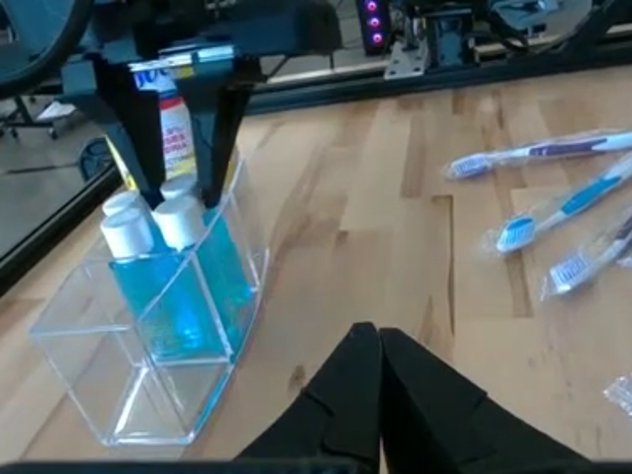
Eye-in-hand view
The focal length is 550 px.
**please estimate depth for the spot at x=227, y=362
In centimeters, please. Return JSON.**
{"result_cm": 31.1}

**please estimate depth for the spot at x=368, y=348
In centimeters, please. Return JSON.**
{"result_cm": 9.3}

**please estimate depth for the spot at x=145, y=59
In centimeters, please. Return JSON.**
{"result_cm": 26.2}

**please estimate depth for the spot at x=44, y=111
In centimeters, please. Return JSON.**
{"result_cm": 416.9}

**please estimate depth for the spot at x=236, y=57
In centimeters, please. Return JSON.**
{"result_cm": 26.0}

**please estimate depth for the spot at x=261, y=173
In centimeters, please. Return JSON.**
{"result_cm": 55.7}

